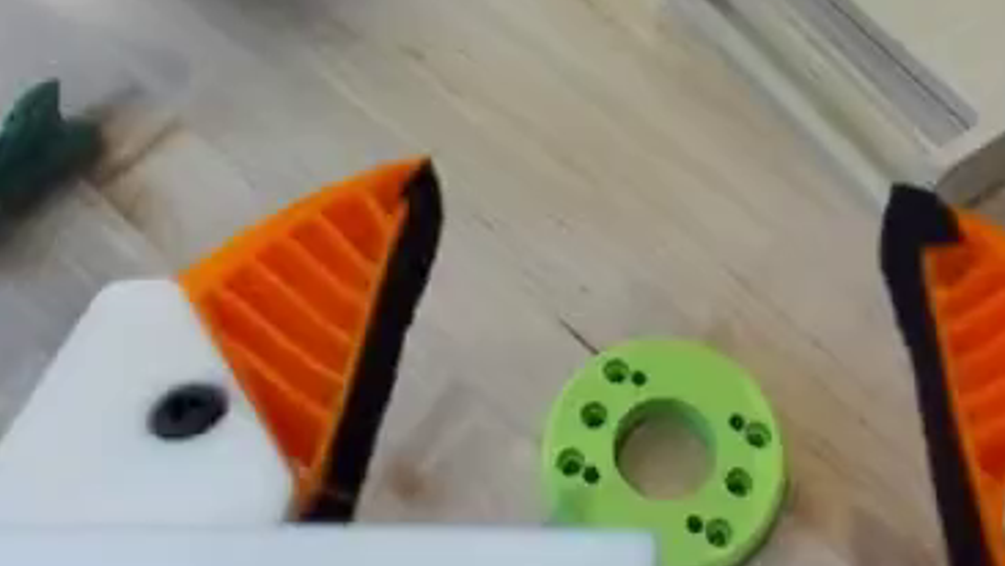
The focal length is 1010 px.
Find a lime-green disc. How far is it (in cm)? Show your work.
Location: (649, 377)
Opposite edges: (562, 390), (773, 520)
Size in pixels = sqrt((773 - 562)**2 + (520 - 390)**2) = 248 px
Real size ~ 8.8 cm
Distance = focal length * real size / size in pixels = 1010 * 8.8 / 248 = 35.8 cm
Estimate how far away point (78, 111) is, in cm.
46.2
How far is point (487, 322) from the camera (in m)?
0.409
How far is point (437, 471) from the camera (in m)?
0.374
